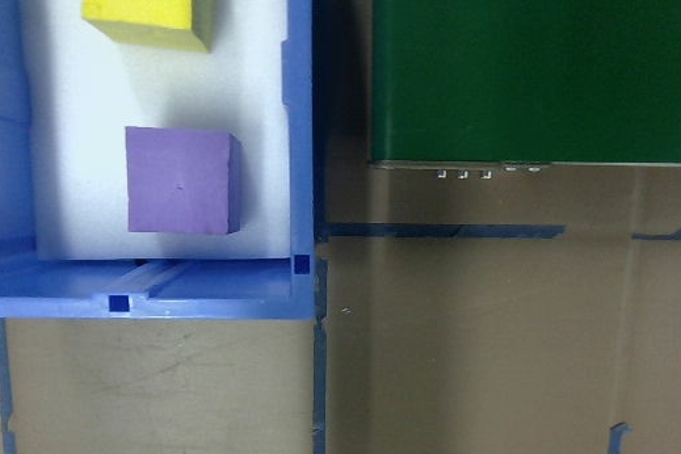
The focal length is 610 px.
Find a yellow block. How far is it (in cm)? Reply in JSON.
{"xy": [146, 11], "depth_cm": 33.3}
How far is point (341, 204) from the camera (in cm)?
44.8
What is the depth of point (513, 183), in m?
0.448
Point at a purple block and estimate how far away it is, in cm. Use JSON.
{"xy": [181, 181], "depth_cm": 35.0}
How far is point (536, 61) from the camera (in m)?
0.365
